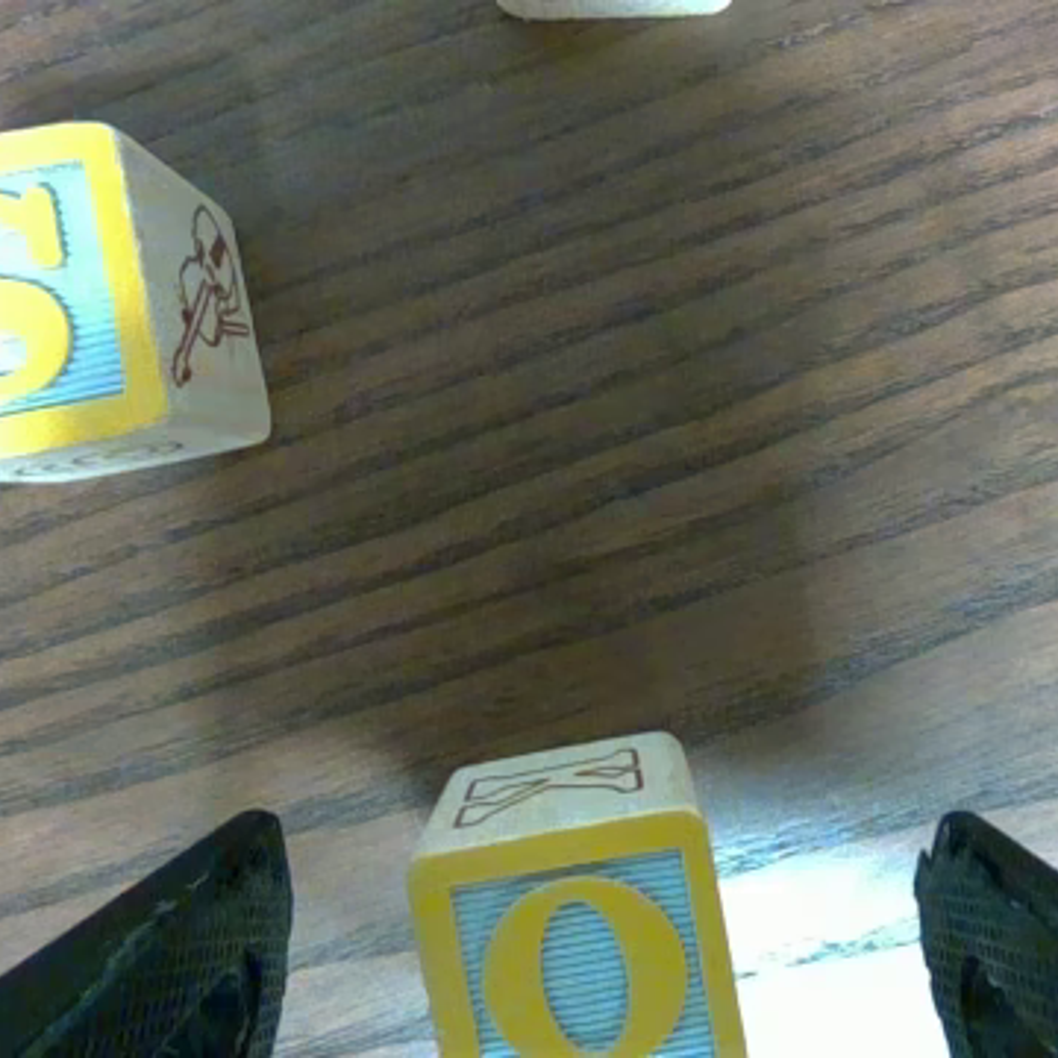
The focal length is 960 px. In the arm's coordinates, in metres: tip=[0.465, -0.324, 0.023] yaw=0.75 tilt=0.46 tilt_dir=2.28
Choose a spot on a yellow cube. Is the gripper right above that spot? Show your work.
Yellow cube: pixel (562, 877)
Where the gripper would land: (588, 868)
Gap right in the image: about -0.002 m
Gap up in the image: about 0.001 m
Image right, in the arm's axes = (cos(yaw), sin(yaw)) = (cos(0.75), sin(0.75)) = (0.732, 0.682)
Image up, in the arm's axes = (-sin(yaw), cos(yaw)) = (-0.682, 0.732)
Move = gap right * image right + gap up * image up = -0.002 * (0.732, 0.682) + 0.001 * (-0.682, 0.732) = (-0.002, -0.001) m
New position = tip + move = (0.465, -0.324) + (-0.002, -0.001) = (0.463, -0.325) m
Length of the move = sqrt((-0.002)^2 + (-0.001)^2) = 0.002 m
Lined up (within 0.02 m)? 0.002 < 0.02, so yes
